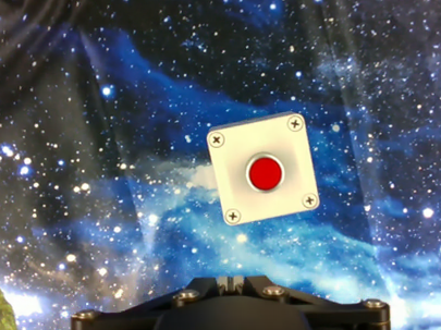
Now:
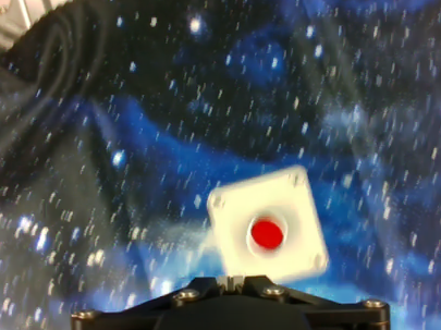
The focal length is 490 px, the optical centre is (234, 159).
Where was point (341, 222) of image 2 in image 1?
[326, 165]
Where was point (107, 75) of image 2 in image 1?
[97, 5]
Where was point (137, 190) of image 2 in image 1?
[126, 125]
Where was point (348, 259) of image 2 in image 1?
[330, 200]
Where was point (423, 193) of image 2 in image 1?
[405, 141]
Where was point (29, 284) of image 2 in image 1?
[12, 211]
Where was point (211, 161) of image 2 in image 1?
[202, 103]
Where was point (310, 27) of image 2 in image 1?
out of view
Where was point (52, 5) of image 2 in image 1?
out of view
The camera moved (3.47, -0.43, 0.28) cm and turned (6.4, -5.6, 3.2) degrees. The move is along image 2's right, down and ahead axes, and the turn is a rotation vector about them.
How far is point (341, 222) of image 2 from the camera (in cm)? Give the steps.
In image 1: (326, 165)
Lens distortion: small
Corrected for the turn = (326, 165) rotated by (-6.4, 5.6, -3.2) degrees = (379, 214)
Shift in x = 379 - 341 = 38 px
Pixels from centre = 379 - 234 = 145 px
Depth = (focal length × move right - pixels from centre × move ahead) / shift = (490 × 3.47 - 145 × 0.28) / 38 = (1700.3 - 40.6) / 38 = 1659.7 / 38 = 43.7 cm
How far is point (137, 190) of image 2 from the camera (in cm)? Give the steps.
In image 1: (126, 125)
Lens distortion: small
Corrected for the turn = (126, 125) rotated by (-6.4, 5.6, -3.2) degrees = (175, 185)
Shift in x = 175 - 137 = 38 px
Pixels from centre = 175 - 234 = -59 px
Depth = (focal length × move right - pixels from centre × move ahead) / shift = (490 × 3.47 - (-59) × 0.28) / 38 = (1700.3 - (-16.52)) / 38 = 1716.82 / 38 = 45.2 cm
